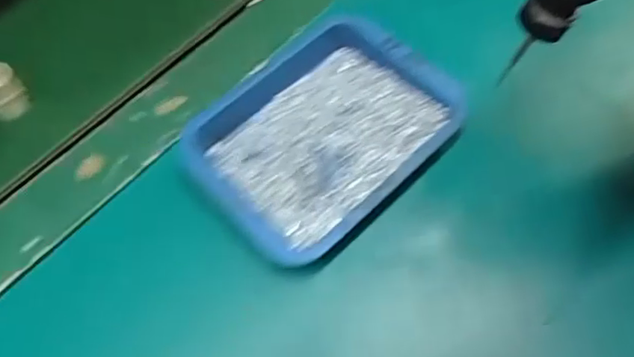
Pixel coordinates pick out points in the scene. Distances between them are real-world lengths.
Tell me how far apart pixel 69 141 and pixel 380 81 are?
0.212 meters

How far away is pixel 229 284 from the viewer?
407mm

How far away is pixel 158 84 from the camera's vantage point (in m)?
0.410

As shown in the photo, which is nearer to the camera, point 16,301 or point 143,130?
point 16,301

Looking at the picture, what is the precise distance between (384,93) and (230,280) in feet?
0.538

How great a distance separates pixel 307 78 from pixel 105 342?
212 millimetres

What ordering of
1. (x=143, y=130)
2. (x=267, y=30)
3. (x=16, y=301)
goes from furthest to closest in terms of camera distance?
(x=267, y=30) → (x=143, y=130) → (x=16, y=301)

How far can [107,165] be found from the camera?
38.2cm

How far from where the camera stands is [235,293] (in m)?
0.407

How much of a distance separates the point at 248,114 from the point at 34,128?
175 millimetres

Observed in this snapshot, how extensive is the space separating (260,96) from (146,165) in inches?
3.40

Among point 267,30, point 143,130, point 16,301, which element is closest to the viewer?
point 16,301

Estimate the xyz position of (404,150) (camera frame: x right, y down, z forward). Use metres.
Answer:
(0.056, -0.019, 0.370)

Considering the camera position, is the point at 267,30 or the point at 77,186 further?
the point at 267,30

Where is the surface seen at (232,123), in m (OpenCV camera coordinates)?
(-0.056, -0.037, 0.386)

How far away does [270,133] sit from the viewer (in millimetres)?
385

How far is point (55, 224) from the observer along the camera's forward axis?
1.204ft

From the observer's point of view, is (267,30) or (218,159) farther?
(267,30)

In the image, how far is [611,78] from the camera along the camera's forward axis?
0.382 metres

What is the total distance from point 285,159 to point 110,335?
0.155 m

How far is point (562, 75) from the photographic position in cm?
38.9

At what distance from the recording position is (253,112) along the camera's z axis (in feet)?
1.283

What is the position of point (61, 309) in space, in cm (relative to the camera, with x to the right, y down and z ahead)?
(-15.6, 7.9, 36.7)
